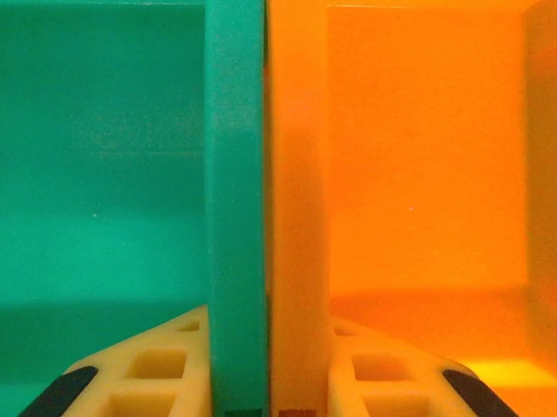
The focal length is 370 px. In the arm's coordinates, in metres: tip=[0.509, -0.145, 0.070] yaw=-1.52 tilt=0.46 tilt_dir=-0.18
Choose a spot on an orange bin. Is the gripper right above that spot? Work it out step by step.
Orange bin: at (417, 128)
Where the gripper would land: (269, 330)
Gap right in the picture: about 0.063 m
Gap up in the picture: about 0.062 m
Picture right, in the arm's axes = (cos(yaw), sin(yaw)) = (cos(-1.52), sin(-1.52)) = (0.051, -0.999)
Picture up, in the arm's axes = (-sin(yaw), cos(yaw)) = (0.999, 0.051)
Move = gap right * picture right + gap up * picture up = 0.063 * (0.051, -0.999) + 0.062 * (0.999, 0.051) = (0.065, -0.060) m
Goal = tip + move = (0.509, -0.145) + (0.065, -0.060) = (0.574, -0.205) m
Length of the move = sqrt(0.065^2 + (-0.060)^2) = 0.088 m
Lined up (within 0.02 m)? 0.088 >= 0.02, so no
